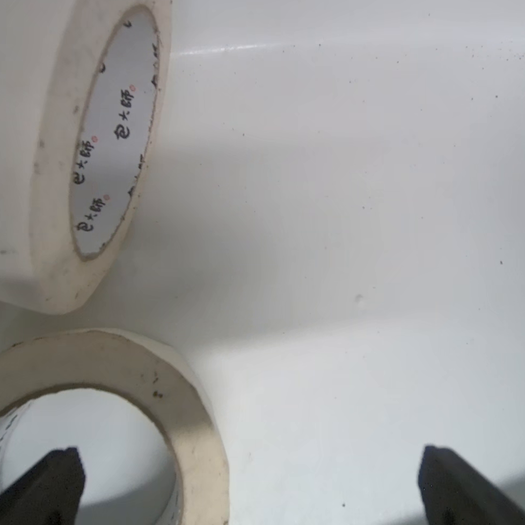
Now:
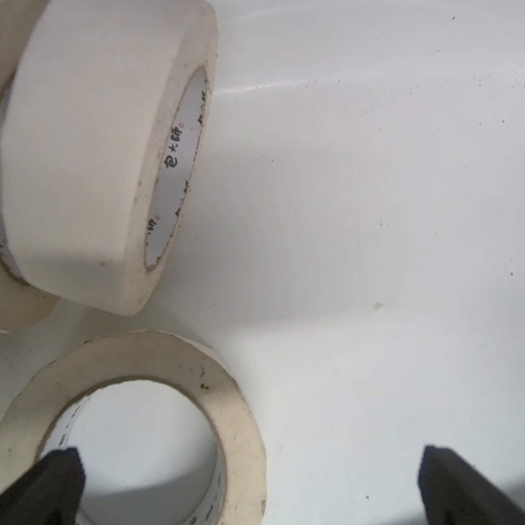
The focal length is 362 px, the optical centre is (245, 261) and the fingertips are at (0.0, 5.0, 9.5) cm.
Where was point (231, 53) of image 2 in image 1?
[191, 5]
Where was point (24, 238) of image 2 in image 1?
out of view
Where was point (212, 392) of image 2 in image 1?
[167, 400]
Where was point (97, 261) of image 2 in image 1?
out of view
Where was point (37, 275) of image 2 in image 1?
out of view
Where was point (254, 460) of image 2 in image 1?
[216, 476]
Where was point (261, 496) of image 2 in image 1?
[223, 516]
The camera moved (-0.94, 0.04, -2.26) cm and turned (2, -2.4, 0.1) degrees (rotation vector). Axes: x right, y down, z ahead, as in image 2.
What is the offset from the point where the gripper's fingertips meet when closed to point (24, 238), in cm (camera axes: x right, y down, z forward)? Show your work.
Match in image 1: out of view, so can't triangulate
Estimated depth ≈ 10.3 cm
Right of the camera = (x - centre x) * depth / focal length = (24 - 245) * 10.3 / 362 = -6.3 cm
Down from the camera = (y - centre y) * depth / focal length = (238 - 261) * 10.3 / 362 = -0.7 cm
Offset = (right, down, depth) - fingertips = (-6.3, -0.7, 10.3) - (0.0, 5.0, 9.5) = (-6.3, -5.7, 0.8) cm
Would the fingertips close on that exact spot? no
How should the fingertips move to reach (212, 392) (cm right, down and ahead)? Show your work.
Match in image 1: (167, 400)
Lens distortion: small
Without the rotation = (167, 400) rotated by (-2, 2.4, -0.1) degrees = (182, 414)
Shift in x = 182 - 212 = -30 px
Pixels from centre = 182 - 245 = -63 px
Depth = (focal length * move right - pixels from centre * move ahead) / shift = (362 * (-0.94) - (-63) * (-2.26)) / (-30) = (-340.28 - 142.38) / (-30) = -482.66 / (-30) = 16.1 cm
Right of the camera ≈ -1.5 cm
Down from the camera ≈ 5.4 cm
Offset = (right, down, depth) - fingertips = (-1.5, 5.4, 16.1) - (0.0, 5.0, 9.5) = (-1.5, 0.4, 6.6) cm
Would the fingertips close on that exact spot? no
